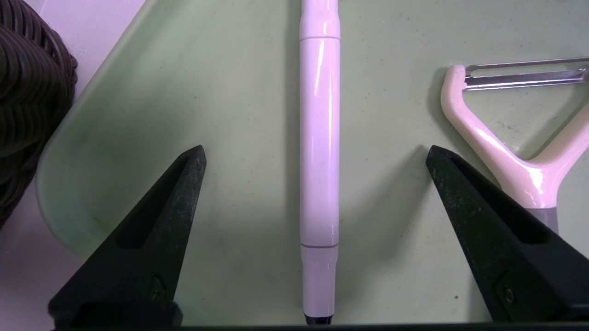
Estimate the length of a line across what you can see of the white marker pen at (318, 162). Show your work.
Real size ≈ 1.5 cm
Endpoints: (300, 162), (338, 162)
Apparent size = 338 - 300 = 38 px
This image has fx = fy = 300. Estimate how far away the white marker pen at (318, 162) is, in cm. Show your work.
Distance from the camera = focal length · real size / apparent size = 300 · 1.5 / 38 = 11.8 cm
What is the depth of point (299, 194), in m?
0.132
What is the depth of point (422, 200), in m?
0.130
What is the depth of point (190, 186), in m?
0.105
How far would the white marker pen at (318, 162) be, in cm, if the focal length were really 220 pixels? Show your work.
Distance from the camera = focal length · real size / apparent size = 220 · 1.5 / 38 = 8.7 cm
